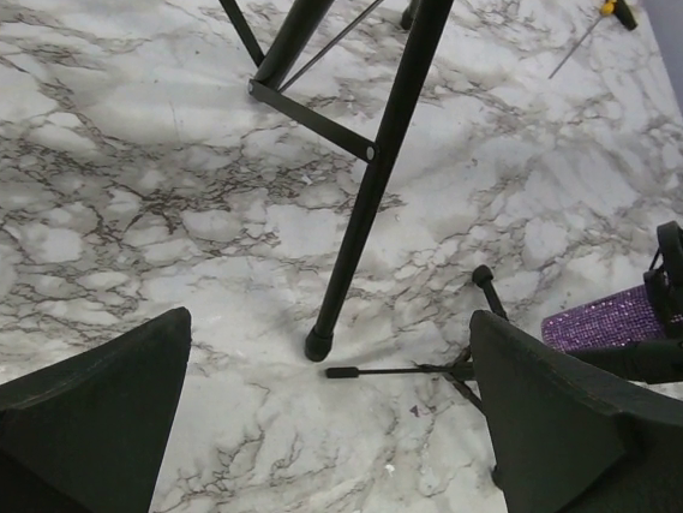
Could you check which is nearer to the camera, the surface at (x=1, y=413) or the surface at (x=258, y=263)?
The surface at (x=1, y=413) is closer.
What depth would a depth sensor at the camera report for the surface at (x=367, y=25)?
It's roughly 44.0 centimetres from the lens.
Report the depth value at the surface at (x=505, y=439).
Approximately 11.4 centimetres.
